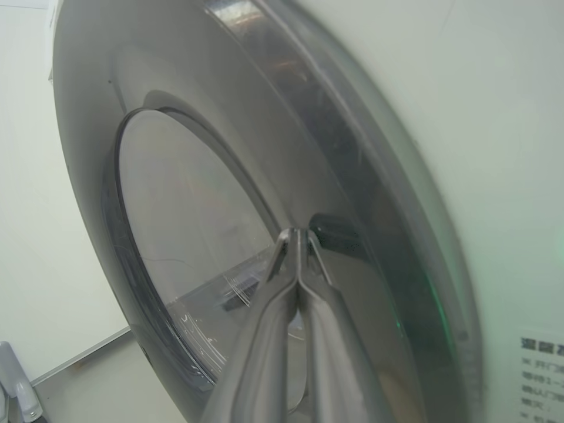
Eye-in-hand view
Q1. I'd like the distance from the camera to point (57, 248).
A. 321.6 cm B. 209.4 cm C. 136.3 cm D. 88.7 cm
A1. D. 88.7 cm

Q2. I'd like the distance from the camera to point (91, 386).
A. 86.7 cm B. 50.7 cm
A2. A. 86.7 cm

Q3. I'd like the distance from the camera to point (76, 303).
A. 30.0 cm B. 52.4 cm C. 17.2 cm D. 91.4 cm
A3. D. 91.4 cm

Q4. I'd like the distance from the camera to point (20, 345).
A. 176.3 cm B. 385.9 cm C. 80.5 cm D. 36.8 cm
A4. C. 80.5 cm

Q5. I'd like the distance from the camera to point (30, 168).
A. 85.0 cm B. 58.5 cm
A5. A. 85.0 cm

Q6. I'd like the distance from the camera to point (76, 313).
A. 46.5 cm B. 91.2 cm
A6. B. 91.2 cm

